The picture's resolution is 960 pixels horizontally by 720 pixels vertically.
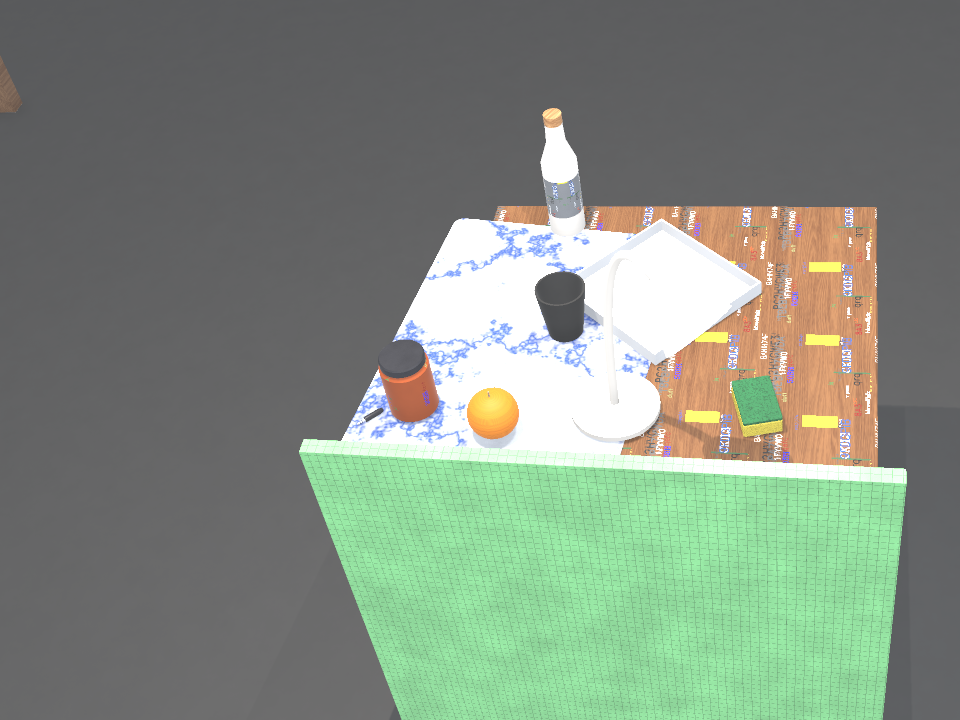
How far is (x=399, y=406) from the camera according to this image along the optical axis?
2.00 metres

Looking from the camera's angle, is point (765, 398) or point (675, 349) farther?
point (765, 398)

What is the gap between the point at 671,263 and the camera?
2178mm

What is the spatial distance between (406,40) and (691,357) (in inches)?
90.95

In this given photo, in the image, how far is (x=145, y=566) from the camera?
2753 millimetres

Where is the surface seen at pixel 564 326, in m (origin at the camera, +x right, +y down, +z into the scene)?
(0.130, -0.052, 2.061)

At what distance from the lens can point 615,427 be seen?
192.6cm

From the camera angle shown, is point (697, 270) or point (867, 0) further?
point (867, 0)

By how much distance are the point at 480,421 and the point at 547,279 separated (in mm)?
280

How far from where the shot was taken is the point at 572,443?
1.85 metres

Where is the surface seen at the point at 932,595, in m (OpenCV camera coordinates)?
(0.817, 0.425, 2.413)

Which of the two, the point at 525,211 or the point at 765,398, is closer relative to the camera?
the point at 765,398

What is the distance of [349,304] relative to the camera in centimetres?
323.4

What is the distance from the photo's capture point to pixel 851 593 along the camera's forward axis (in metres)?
1.51

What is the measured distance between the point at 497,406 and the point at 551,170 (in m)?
0.46

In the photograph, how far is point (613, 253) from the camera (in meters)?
2.19

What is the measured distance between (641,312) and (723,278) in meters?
0.15
